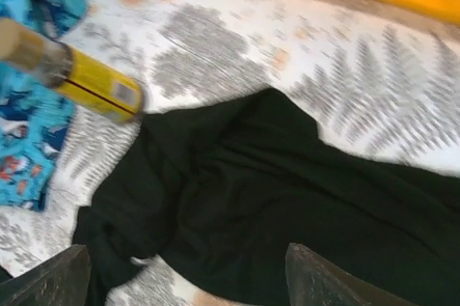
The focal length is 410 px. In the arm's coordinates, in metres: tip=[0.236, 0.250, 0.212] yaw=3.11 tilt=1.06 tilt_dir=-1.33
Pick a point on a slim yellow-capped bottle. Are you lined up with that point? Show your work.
Slim yellow-capped bottle: pixel (87, 82)
Where the gripper would land, going straight down: (297, 254)
Gap right in the image: about -0.140 m
Gap up in the image: about 0.135 m
Image right, in the arm's axes = (cos(yaw), sin(yaw)) = (cos(3.11), sin(3.11)) = (-1.000, 0.032)
Image up, in the arm's axes = (-sin(yaw), cos(yaw)) = (-0.032, -1.000)
Move = gap right * image right + gap up * image up = -0.140 * (-1.000, 0.032) + 0.135 * (-0.032, -1.000) = (0.136, -0.139) m
Target = tip + move = (0.236, 0.250) + (0.136, -0.139) = (0.372, 0.111) m
Distance to move = sqrt(0.136^2 + (-0.139)^2) = 0.194 m
Lined up (within 0.02 m)? 0.194 >= 0.02, so no
